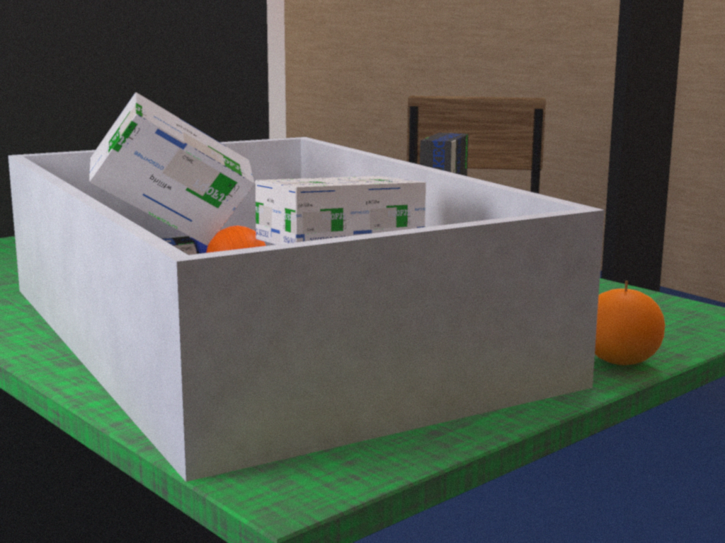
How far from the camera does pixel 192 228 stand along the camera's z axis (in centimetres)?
122.2

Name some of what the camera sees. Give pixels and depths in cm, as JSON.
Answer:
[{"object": "box", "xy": [170, 170], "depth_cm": 117.5}]

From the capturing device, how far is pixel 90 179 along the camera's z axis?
116.2 centimetres

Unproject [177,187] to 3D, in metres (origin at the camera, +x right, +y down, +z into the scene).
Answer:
(-0.219, -0.099, 1.189)

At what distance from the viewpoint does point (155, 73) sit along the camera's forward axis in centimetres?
166.4

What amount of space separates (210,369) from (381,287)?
0.499 feet

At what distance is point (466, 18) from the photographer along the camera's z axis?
191.75 inches

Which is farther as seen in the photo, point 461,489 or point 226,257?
point 461,489

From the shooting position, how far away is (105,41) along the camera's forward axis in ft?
5.232

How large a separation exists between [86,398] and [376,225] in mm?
313

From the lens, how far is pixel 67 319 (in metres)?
1.036

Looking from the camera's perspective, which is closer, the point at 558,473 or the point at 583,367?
the point at 583,367

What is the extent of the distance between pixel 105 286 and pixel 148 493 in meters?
1.023

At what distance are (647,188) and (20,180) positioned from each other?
2.345 metres

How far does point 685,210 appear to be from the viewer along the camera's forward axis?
158.41 inches

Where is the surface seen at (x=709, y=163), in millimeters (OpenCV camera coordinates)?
(1349, -420, 3906)

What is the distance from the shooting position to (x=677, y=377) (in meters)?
0.983

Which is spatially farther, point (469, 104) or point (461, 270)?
point (469, 104)
